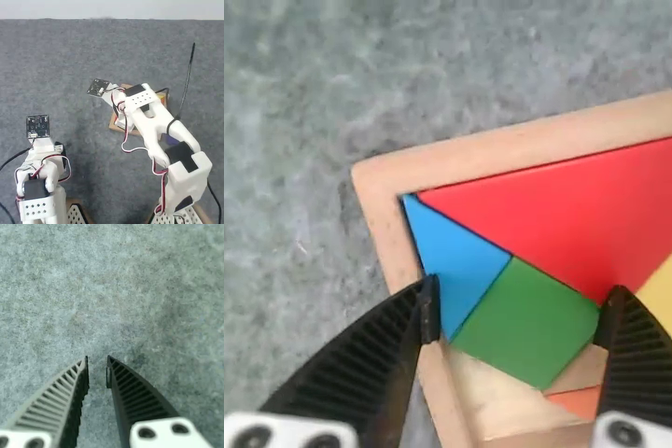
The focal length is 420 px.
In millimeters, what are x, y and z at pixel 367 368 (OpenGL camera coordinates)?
(-17, -30, -91)

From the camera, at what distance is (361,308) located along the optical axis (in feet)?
0.46

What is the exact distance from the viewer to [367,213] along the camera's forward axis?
12.1 centimetres

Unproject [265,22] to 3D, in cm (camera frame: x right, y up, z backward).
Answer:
(-4.6, 5.1, -10.8)

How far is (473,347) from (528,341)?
18 millimetres

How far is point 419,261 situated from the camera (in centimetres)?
12.6

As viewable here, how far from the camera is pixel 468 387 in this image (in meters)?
0.15

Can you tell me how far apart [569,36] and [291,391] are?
105 mm

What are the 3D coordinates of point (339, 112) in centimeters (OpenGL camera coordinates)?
(-2.9, 3.0, -11.6)

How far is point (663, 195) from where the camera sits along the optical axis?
0.12 meters

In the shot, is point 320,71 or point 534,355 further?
point 534,355

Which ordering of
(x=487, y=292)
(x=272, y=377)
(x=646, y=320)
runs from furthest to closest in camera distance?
(x=272, y=377)
(x=487, y=292)
(x=646, y=320)

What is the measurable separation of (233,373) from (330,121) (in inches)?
3.80

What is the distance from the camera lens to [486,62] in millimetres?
111

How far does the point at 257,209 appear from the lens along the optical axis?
0.13 metres

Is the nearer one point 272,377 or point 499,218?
point 499,218

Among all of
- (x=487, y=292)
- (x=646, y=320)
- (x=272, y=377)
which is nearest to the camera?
(x=646, y=320)

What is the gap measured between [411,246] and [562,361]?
0.06 metres

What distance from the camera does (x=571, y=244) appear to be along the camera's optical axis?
12.1cm

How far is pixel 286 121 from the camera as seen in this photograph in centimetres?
11.7

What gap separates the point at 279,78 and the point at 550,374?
0.397 ft

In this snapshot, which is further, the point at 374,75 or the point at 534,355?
the point at 534,355

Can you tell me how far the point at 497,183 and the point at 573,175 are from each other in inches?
0.80
